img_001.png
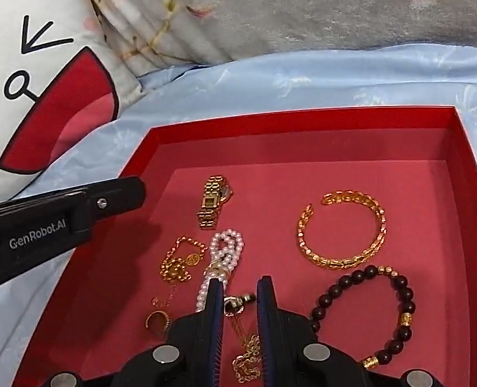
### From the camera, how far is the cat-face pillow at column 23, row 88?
That's 33.5cm.

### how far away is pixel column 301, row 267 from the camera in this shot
It's about 19.8cm away.

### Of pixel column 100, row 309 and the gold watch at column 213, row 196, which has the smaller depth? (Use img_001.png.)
Pixel column 100, row 309, it seems.

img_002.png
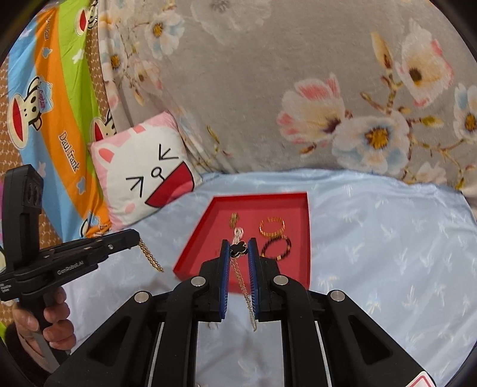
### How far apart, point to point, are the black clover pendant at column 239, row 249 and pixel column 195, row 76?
It comes to 49.8cm.

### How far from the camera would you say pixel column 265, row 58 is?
I'd estimate 32.1cm.

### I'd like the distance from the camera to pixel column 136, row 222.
55.5cm, roughly.

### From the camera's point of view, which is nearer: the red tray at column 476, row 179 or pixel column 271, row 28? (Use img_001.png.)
The red tray at column 476, row 179 is in front.

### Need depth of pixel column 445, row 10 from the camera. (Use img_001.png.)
I'd estimate 23.0cm.

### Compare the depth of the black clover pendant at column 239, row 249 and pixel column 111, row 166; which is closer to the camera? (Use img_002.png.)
It looks like the black clover pendant at column 239, row 249 is nearer.

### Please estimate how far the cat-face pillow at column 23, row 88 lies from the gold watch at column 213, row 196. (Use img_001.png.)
Approximately 29.1cm.

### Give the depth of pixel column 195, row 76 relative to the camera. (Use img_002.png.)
The camera is 42.2cm from pixel column 195, row 76.

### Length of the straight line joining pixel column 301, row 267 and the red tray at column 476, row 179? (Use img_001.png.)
approx 11.6cm

